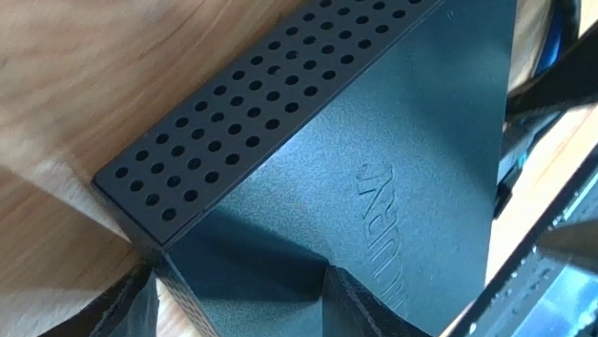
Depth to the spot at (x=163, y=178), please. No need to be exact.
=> The spot at (x=163, y=178) is at a depth of 5 in.
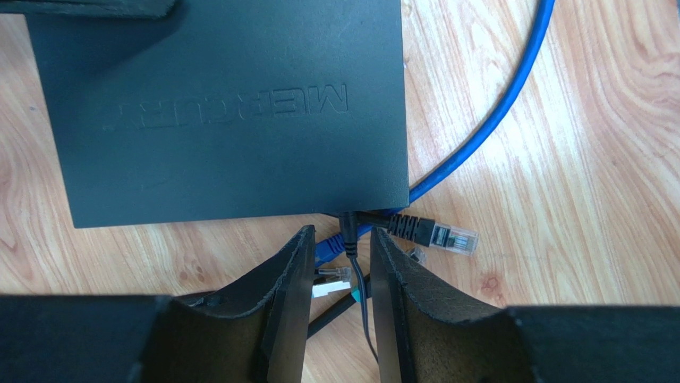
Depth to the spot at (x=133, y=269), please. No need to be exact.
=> The spot at (x=133, y=269) is at a depth of 8 in.
